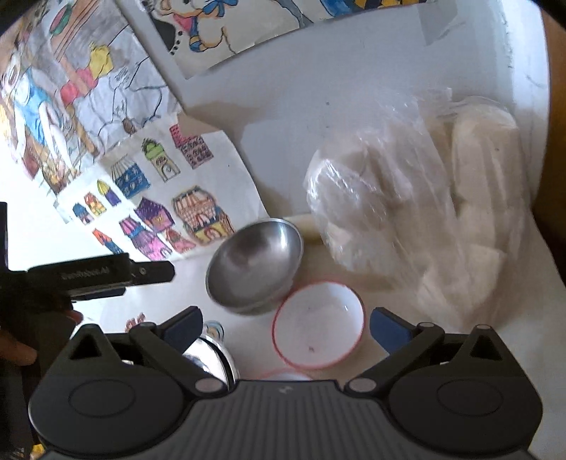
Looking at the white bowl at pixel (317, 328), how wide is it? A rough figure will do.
About 4 inches.
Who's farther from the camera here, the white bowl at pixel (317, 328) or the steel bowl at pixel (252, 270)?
The steel bowl.
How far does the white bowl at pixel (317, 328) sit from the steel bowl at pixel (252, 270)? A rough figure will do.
About 4 inches.
